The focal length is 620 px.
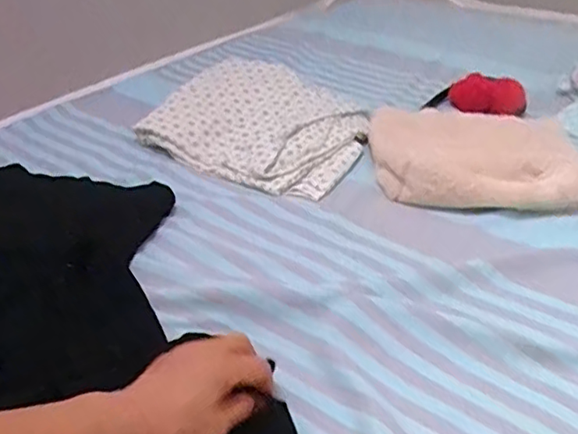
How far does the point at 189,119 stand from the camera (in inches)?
38.34

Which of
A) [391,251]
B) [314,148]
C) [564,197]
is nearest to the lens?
[391,251]

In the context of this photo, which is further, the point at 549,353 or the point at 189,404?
the point at 549,353

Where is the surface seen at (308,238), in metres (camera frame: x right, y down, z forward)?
(0.023, 0.025, 0.728)

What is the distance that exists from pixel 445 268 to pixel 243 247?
23.2cm

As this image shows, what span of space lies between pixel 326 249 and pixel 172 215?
0.209 m

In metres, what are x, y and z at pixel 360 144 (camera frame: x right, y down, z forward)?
(0.110, -0.111, 0.948)

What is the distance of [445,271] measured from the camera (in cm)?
70.5

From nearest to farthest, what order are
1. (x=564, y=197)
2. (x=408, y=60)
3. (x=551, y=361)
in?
1. (x=551, y=361)
2. (x=564, y=197)
3. (x=408, y=60)

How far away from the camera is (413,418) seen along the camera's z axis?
1.761 ft

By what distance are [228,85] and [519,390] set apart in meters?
0.665

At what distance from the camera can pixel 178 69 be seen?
1.319m

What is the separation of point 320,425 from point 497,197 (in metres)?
0.429

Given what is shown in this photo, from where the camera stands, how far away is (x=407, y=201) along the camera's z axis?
822 mm

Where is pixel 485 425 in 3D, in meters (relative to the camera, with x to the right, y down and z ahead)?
(0.170, 0.181, 0.538)

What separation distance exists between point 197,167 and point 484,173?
39.9 cm

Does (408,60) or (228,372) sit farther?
(408,60)

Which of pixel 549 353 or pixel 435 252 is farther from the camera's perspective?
pixel 435 252

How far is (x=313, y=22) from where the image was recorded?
150.0 cm

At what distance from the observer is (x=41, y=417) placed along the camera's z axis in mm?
377

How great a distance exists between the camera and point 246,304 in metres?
0.614

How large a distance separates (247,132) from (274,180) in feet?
0.448

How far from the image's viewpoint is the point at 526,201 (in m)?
0.795
